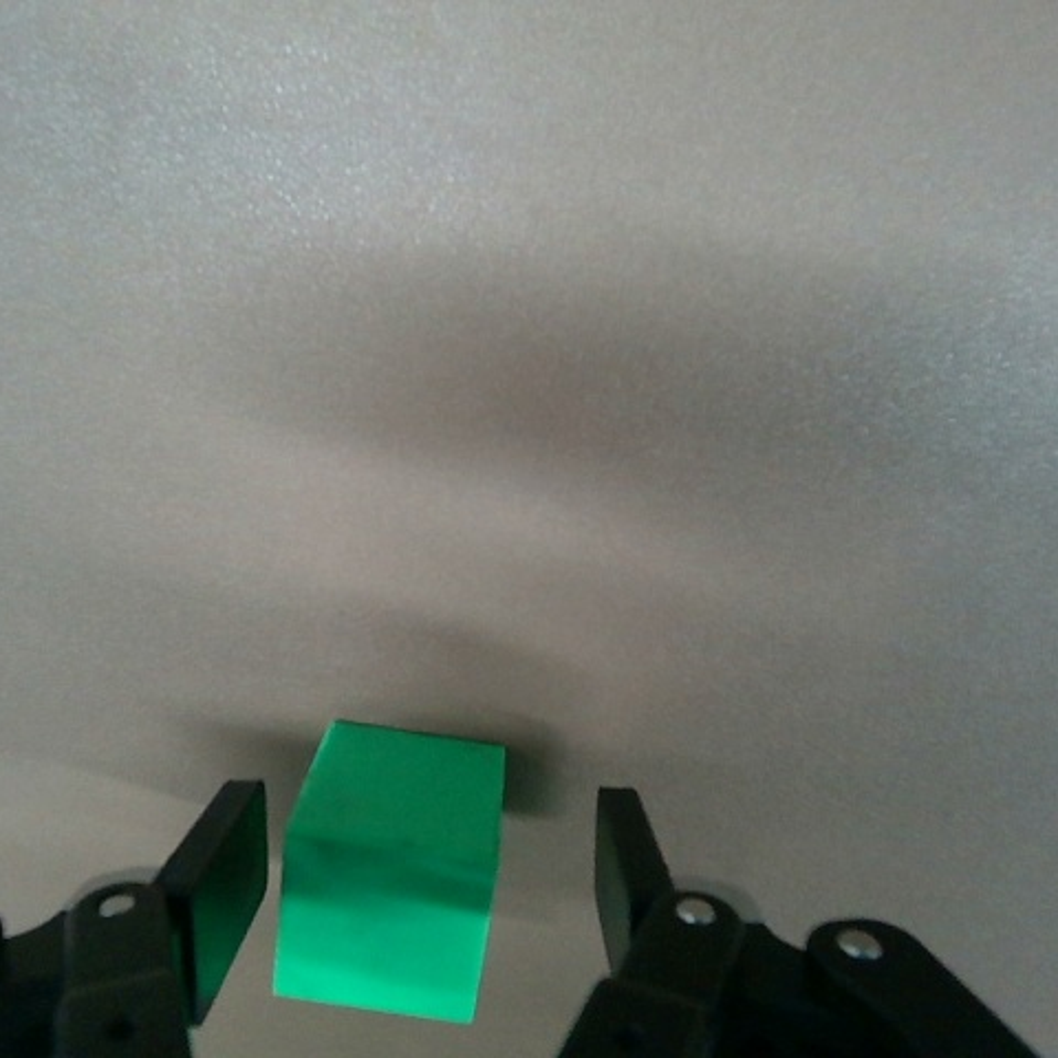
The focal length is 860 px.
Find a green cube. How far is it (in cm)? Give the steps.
Pixel: (393, 871)
Edge pixels: (368, 1010), (410, 731)
Size in pixels = √((410 − 368)² + (1010 − 731)²) = 282 px
Real size ≈ 4.5 cm
Distance = focal length × real size / size in pixels = 860 × 4.5 / 282 = 13.7 cm
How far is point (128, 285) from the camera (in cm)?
13.4
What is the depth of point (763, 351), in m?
0.13
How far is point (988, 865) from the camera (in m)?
0.15
